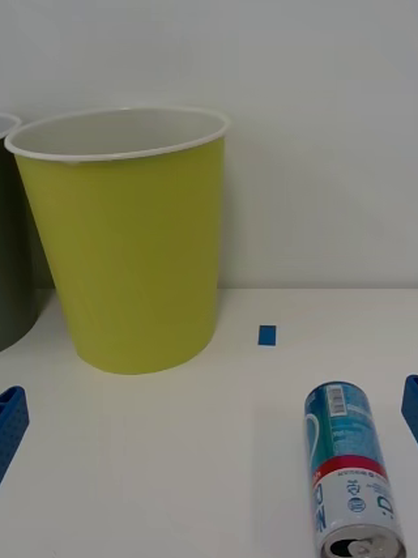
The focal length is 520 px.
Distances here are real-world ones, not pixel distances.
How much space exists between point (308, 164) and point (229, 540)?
0.394 metres

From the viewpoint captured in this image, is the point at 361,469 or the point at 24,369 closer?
the point at 361,469

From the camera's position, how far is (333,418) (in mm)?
381

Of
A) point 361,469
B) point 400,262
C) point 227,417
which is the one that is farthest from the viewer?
point 400,262

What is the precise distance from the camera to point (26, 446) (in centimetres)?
43.6

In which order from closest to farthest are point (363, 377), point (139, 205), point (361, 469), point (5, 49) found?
point (361, 469)
point (139, 205)
point (363, 377)
point (5, 49)

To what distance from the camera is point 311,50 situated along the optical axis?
51.9cm

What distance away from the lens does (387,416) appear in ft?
1.473

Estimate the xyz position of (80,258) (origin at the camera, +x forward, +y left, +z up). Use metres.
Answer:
(0.446, 0.111, 0.018)

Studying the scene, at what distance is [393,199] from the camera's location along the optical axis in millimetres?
592

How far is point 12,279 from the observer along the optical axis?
538 mm

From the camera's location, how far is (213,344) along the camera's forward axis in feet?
1.814

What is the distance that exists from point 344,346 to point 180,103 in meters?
0.315

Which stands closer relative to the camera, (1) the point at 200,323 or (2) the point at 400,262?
(1) the point at 200,323

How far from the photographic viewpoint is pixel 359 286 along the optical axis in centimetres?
64.9

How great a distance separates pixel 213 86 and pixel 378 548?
44.6 cm

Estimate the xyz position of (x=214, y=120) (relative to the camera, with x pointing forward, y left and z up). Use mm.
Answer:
(505, -6, 158)

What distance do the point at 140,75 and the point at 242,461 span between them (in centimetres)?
40.1

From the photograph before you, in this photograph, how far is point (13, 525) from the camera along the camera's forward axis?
14.60 inches

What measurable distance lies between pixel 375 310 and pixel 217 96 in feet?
0.993

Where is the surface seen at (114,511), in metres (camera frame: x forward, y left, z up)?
(0.378, 0.068, -0.167)

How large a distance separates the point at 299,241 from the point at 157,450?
312mm

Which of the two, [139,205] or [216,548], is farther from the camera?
[139,205]
